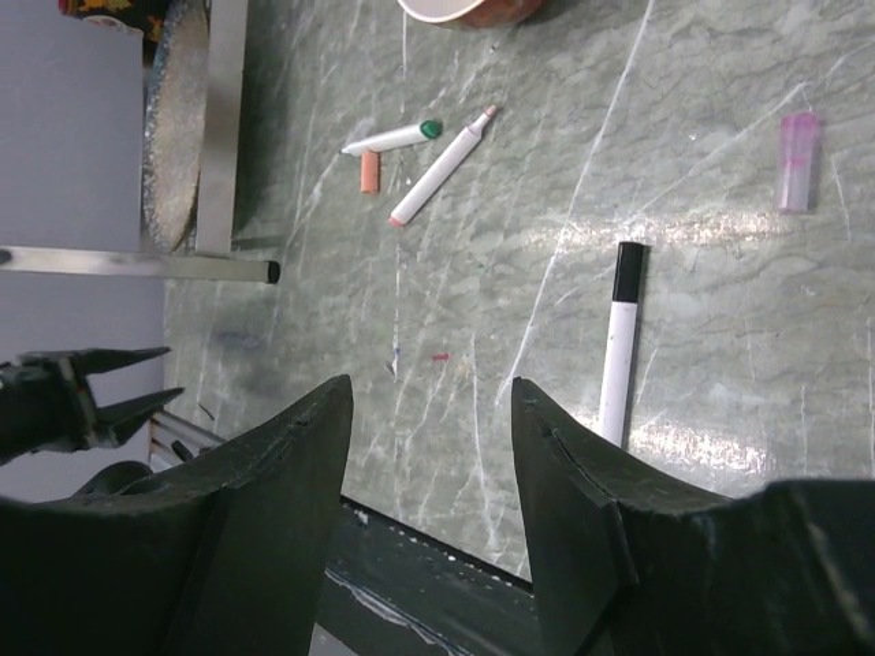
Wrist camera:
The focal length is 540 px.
For this photo, is the small orange-red cap or the small pink tube closer to the camera?
=> The small pink tube
The small pink tube — real length?
=> 0.041 metres
